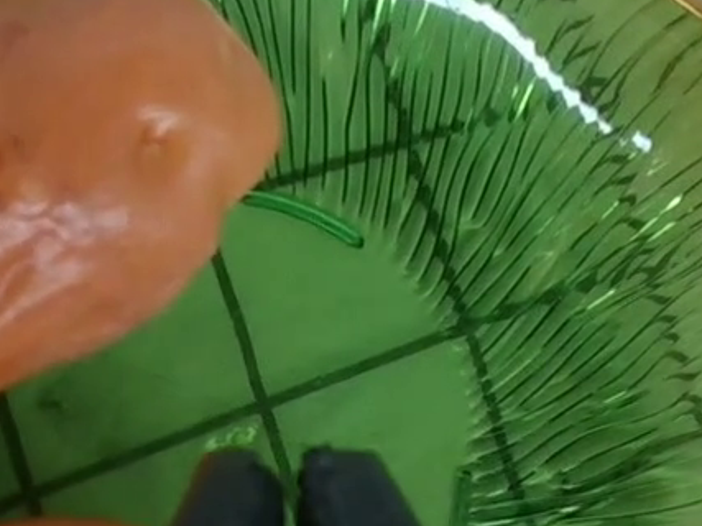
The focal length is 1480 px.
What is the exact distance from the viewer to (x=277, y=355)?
0.29m

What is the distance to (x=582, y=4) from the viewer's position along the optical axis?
299 millimetres

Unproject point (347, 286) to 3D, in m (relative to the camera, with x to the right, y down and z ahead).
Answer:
(-0.001, 0.005, 0.294)

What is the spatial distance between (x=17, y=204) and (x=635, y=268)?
0.15m

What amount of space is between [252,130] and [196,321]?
60 millimetres

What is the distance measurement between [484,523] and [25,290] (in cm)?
13.0

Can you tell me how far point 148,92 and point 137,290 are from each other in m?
0.03

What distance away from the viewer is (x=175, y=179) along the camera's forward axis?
21.8cm

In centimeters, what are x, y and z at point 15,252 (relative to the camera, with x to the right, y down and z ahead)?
(-4.7, -0.1, 20.5)

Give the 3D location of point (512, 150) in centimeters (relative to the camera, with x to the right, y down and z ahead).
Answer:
(3.3, -2.3, 31.0)

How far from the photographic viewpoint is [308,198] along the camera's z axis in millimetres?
291

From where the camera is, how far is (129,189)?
8.37 inches

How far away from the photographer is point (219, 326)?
281mm

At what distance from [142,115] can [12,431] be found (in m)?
0.08

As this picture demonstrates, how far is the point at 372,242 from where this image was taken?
0.30m

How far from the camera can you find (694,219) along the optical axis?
311 mm

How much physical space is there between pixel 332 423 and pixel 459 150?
0.204ft

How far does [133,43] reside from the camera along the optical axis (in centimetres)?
21.5
